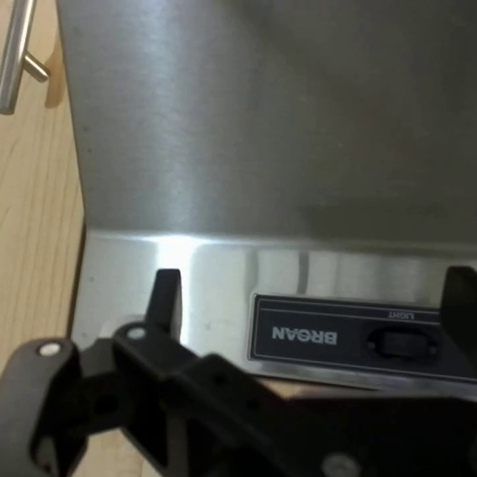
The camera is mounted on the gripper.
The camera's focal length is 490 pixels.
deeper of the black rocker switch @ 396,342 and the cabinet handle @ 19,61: The cabinet handle
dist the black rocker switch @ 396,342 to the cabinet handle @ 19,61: 0.252 m
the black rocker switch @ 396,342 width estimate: 0.014 m
